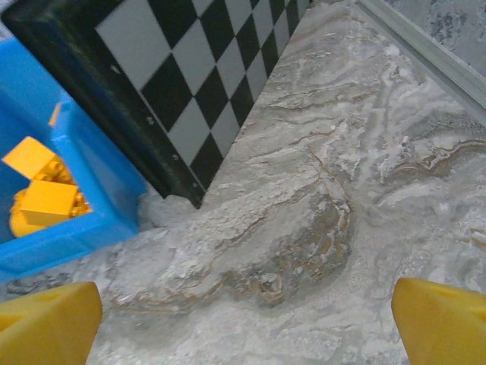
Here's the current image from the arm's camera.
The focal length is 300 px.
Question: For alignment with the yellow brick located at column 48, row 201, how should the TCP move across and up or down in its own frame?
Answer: Left by 17.8cm; down by 5.8cm

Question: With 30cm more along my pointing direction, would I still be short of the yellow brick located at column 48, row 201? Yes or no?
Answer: No

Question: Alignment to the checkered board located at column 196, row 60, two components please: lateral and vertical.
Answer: Left by 3.7cm; up by 6.0cm

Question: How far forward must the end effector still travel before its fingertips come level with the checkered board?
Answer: 17.3cm

